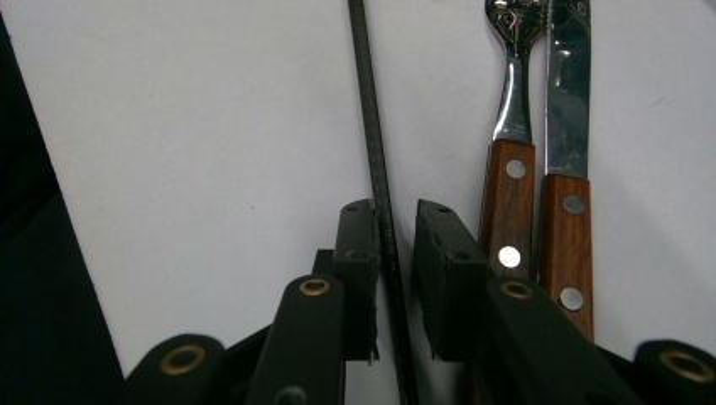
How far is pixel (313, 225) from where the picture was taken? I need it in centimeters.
11.3 centimetres.
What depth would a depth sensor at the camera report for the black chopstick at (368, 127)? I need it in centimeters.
12.2 centimetres.
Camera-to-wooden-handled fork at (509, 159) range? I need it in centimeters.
11.0 centimetres.
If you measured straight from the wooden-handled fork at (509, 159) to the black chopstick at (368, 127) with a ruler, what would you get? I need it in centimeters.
4.5 centimetres.
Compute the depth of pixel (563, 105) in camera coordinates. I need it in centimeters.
11.8 centimetres.
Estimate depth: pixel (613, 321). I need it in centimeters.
10.4 centimetres.
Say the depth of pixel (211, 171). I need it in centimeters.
12.0 centimetres.
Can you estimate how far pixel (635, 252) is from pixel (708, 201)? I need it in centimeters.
3.0 centimetres.
